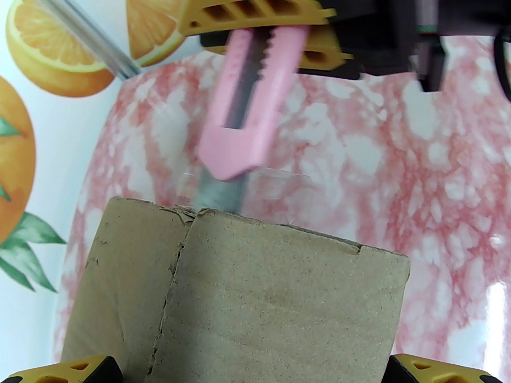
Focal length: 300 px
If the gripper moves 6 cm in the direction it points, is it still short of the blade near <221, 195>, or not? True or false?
false
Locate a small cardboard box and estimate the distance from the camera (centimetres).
<261, 311>, 8 cm
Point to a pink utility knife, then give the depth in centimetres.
<247, 133>, 9 cm
